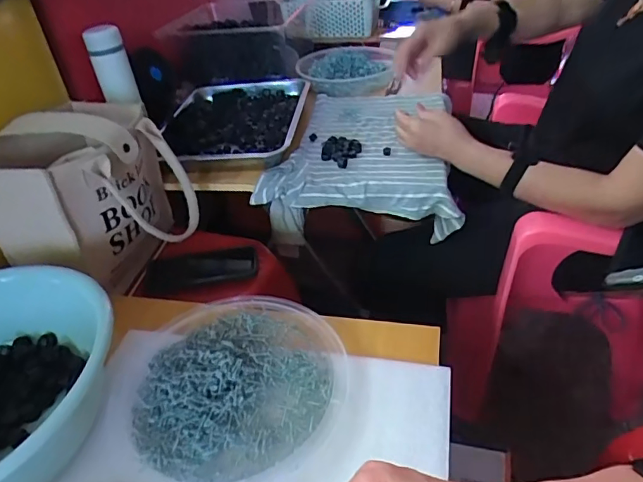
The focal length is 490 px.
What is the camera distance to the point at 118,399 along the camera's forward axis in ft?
1.718

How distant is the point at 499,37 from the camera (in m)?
0.890

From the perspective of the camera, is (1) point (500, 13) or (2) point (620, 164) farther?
(1) point (500, 13)

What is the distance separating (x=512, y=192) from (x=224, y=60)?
0.640 meters

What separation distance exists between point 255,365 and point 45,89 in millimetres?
634

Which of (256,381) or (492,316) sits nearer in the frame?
(256,381)

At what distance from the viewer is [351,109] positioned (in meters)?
0.934

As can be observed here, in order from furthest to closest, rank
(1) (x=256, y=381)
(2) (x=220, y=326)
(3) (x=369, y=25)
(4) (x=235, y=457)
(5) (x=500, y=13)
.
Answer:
(3) (x=369, y=25) → (5) (x=500, y=13) → (2) (x=220, y=326) → (1) (x=256, y=381) → (4) (x=235, y=457)

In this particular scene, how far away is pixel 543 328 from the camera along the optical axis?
1146mm

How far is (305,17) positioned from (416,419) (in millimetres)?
1067

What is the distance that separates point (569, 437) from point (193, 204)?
81.2 cm

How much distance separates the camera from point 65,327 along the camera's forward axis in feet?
1.982

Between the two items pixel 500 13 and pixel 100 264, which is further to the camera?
pixel 500 13

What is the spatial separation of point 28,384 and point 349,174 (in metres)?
0.506

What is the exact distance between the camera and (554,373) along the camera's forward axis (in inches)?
42.87

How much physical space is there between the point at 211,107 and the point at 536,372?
0.908 m

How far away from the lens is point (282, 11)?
132.3cm

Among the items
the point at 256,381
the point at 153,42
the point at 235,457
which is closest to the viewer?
the point at 235,457

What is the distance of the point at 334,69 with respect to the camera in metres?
1.005

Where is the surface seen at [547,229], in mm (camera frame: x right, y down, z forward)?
(317, -16, 690)

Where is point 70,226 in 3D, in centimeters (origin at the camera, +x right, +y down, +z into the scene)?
(-32.0, -1.9, 62.8)

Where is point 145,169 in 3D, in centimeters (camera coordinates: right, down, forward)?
(-27.1, -11.0, 75.7)

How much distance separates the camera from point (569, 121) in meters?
0.724
